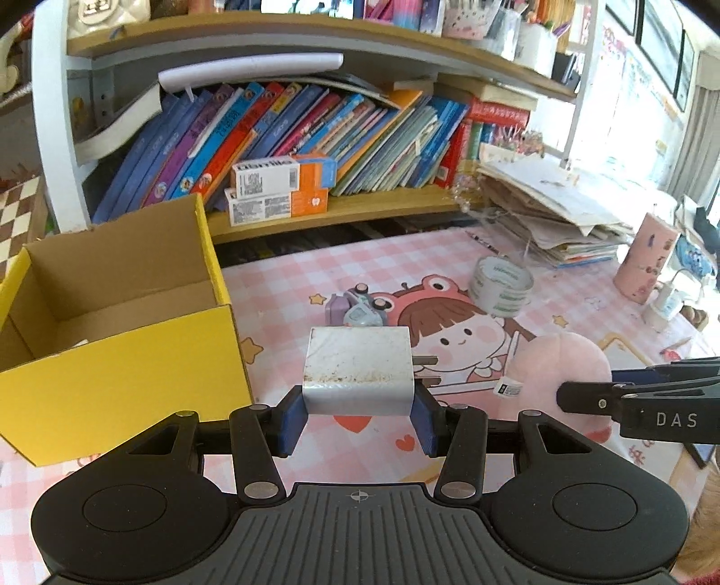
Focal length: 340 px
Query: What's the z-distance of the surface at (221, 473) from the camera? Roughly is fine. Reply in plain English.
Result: The surface at (221, 473) is at a depth of 22 centimetres.
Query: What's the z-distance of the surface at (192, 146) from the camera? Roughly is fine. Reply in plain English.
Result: The surface at (192, 146) is at a depth of 38 centimetres.
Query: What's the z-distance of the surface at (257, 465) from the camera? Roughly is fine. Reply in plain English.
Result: The surface at (257, 465) is at a depth of 7 centimetres.
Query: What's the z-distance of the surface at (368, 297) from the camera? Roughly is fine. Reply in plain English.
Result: The surface at (368, 297) is at a depth of 34 centimetres.
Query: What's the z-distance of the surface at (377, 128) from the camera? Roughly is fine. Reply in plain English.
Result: The surface at (377, 128) is at a depth of 49 centimetres.
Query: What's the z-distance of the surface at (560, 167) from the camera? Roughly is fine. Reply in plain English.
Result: The surface at (560, 167) is at a depth of 65 centimetres.
